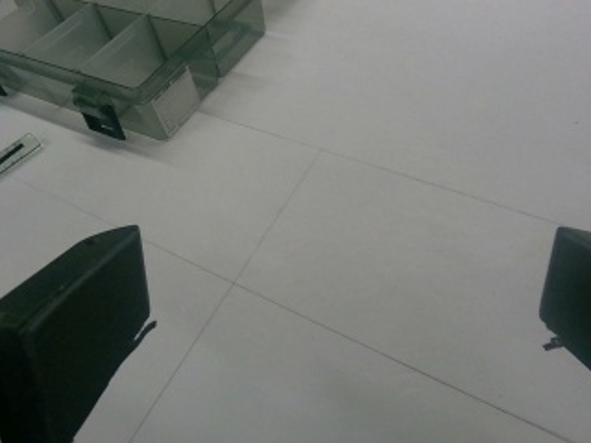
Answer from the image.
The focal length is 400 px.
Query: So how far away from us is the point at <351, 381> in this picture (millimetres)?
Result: 161 millimetres.
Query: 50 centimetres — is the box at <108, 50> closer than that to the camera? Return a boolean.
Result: True
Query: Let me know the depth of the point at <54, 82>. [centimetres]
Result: 24.9 centimetres.
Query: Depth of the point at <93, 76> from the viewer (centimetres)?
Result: 22.4 centimetres.
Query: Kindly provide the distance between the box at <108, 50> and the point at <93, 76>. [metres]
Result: 0.030 metres.
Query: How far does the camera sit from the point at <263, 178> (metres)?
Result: 0.225 metres.
